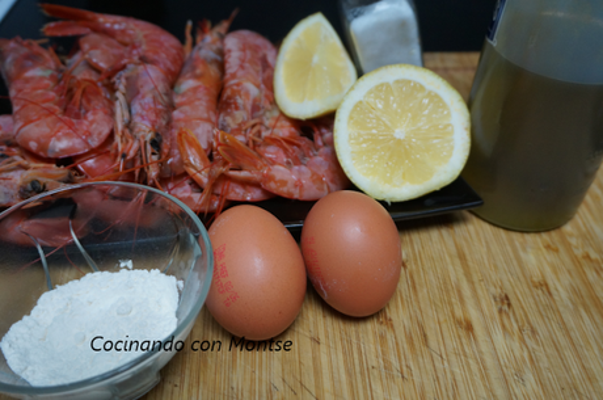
From the lens, the eggshell at pixel (254, 273) is about 25.0 centimeters away.
Out of the point at (230, 247) and the black tray at pixel (397, 211), the one further from the camera is the black tray at pixel (397, 211).
The estimated depth of the point at (430, 91) from the camera is 30.3 centimeters.
Measured from the camera, the cooked shrimp at pixel (198, 92) is 36.1 centimeters away.
In the real scene, the eggshell at pixel (254, 273) and the halved lemon at pixel (401, 133) are separated by 10.6 centimeters, point to point.
Between the halved lemon at pixel (401, 133) and the point at (9, 244), the one closer to the camera is the point at (9, 244).
The depth of the point at (574, 114) is 28.1 centimeters.
As the crow flies, the point at (430, 91) to the point at (574, 114) is 6.6 centimeters.
